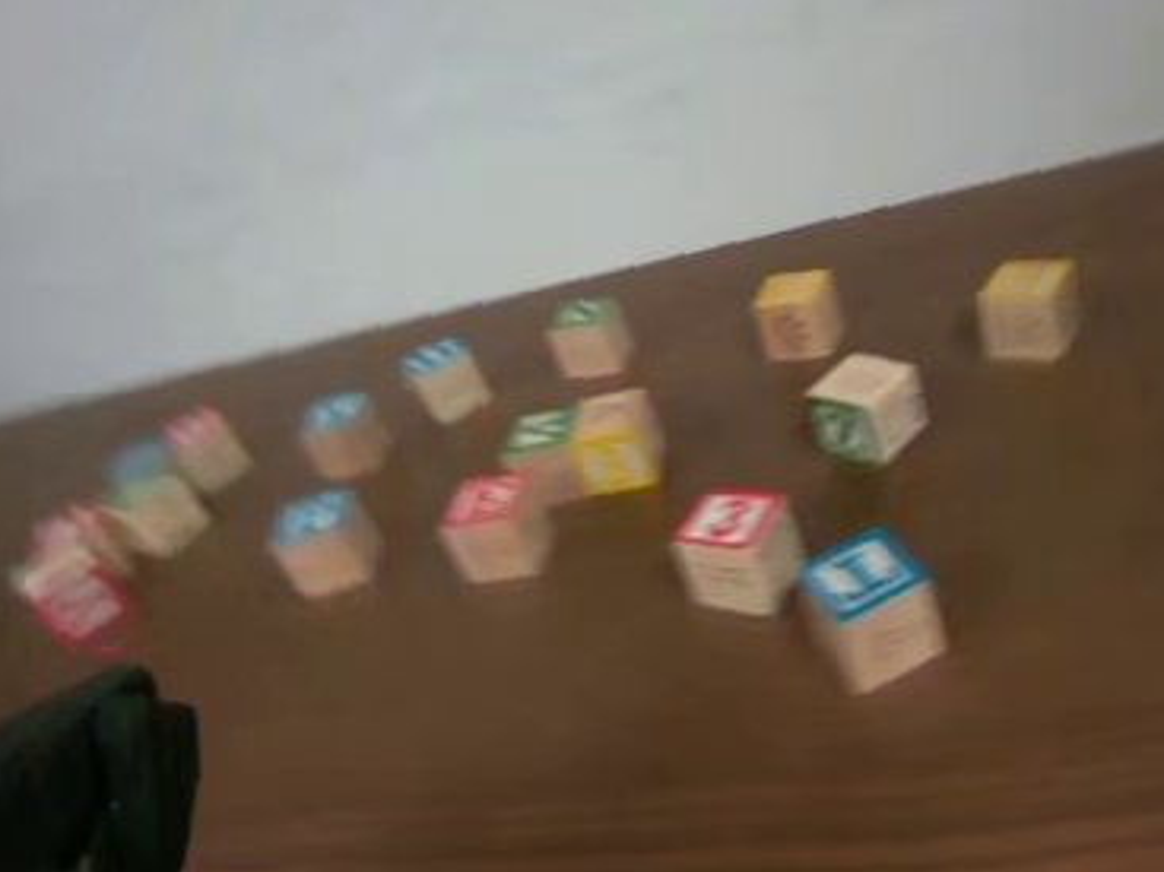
Can I get the width of the cube near (870, 607), in meters? Digits only.
Answer:
0.038
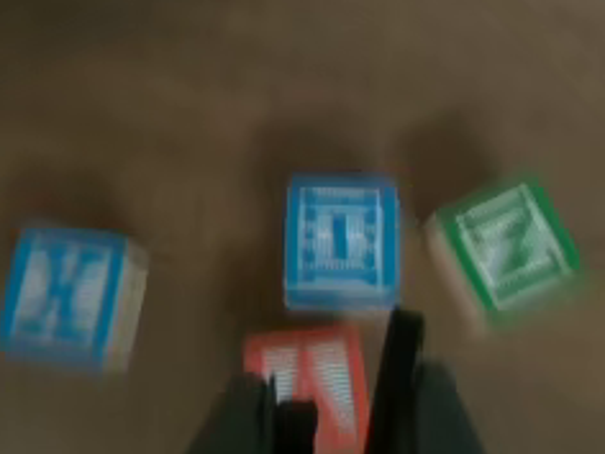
Can I get the width of the green cube near (501, 242), in meters? Digits only.
Answer:
0.034
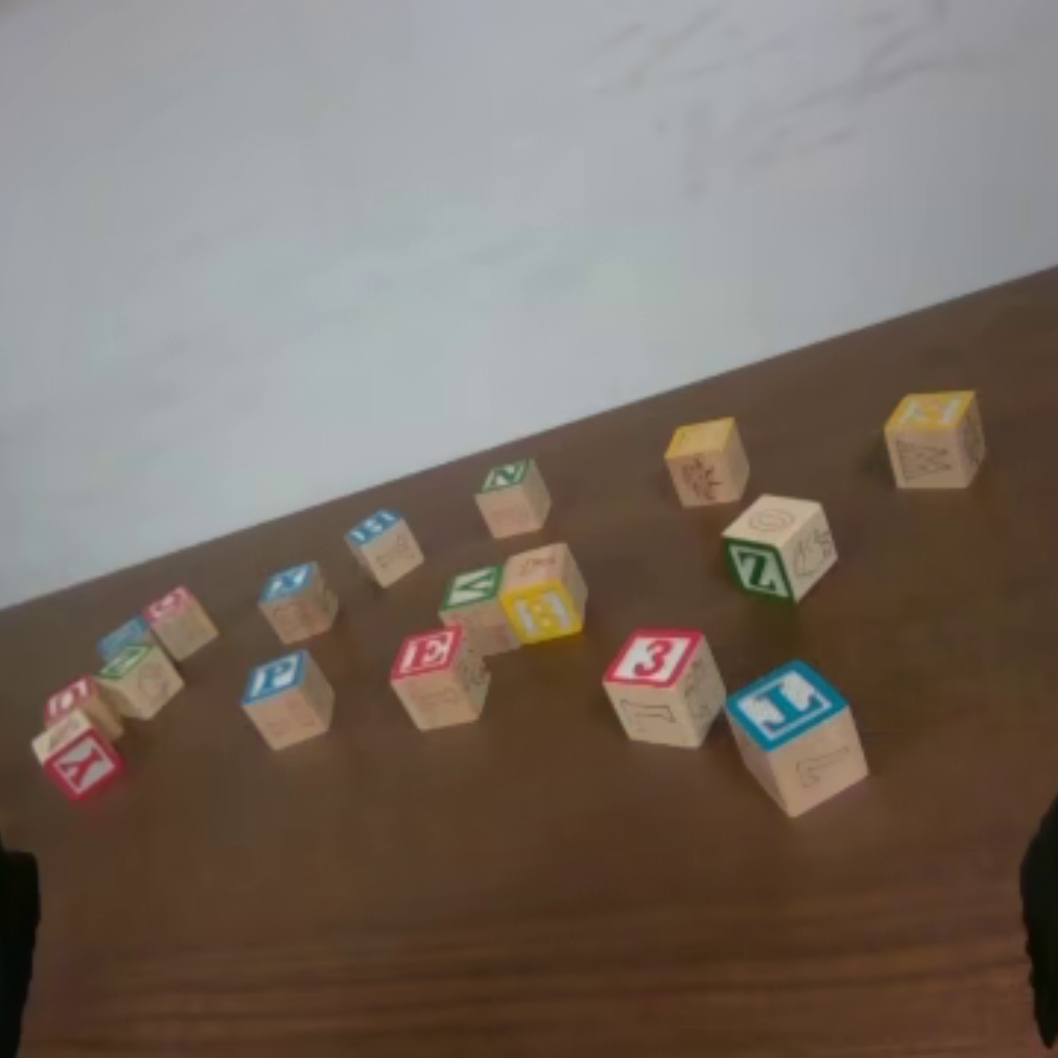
Can I get the width of the yellow cube near (545, 592), in meters? Digits only.
Answer:
0.038
